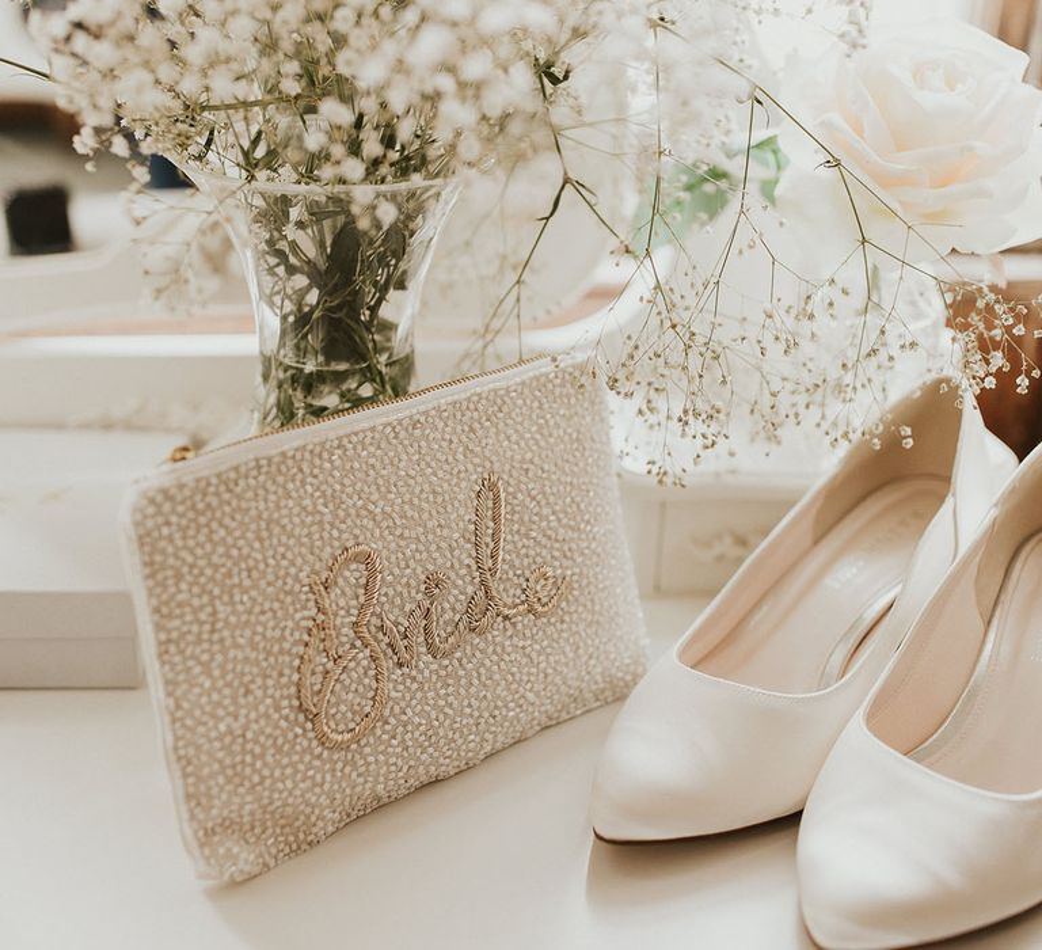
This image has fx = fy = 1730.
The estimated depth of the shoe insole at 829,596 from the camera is 75.6 cm.
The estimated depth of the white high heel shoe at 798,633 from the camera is 74.2 cm.
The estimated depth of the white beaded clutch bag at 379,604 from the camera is 62.2 cm.
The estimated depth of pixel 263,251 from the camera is 63.9 cm.
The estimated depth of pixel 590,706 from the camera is 71.6 cm.
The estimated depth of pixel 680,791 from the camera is 62.6 cm.
